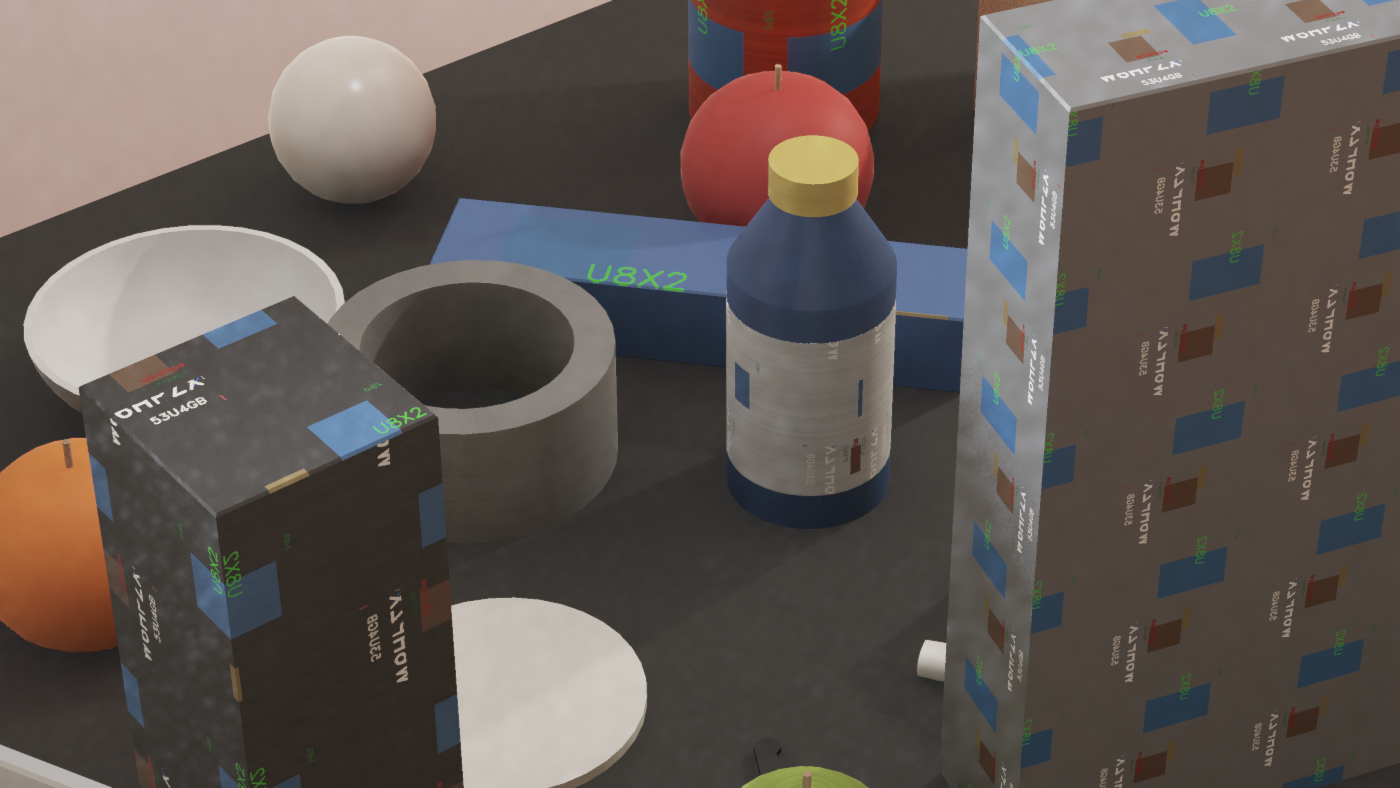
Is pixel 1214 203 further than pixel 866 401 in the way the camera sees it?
No

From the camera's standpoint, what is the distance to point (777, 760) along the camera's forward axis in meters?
1.02

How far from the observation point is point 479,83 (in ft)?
4.46

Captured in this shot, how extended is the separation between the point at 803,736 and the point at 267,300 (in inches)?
11.90

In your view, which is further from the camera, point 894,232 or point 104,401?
point 894,232

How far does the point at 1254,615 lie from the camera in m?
0.95

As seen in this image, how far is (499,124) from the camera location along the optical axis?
4.369ft

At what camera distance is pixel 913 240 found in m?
1.26

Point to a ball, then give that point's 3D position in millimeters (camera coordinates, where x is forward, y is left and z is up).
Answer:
[352, 120], at (1239, 135, 106)

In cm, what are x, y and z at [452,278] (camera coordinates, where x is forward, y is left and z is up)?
(115.8, 9.0, 4.2)

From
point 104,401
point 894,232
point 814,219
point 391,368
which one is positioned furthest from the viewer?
point 894,232

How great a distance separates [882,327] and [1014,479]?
0.18 metres

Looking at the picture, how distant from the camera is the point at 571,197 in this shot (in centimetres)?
128.7

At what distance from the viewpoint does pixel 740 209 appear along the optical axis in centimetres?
121.2

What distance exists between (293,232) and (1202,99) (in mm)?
529

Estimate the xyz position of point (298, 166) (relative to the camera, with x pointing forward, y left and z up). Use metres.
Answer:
(1.253, 0.158, 0.090)

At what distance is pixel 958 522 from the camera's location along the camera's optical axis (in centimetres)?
95.3
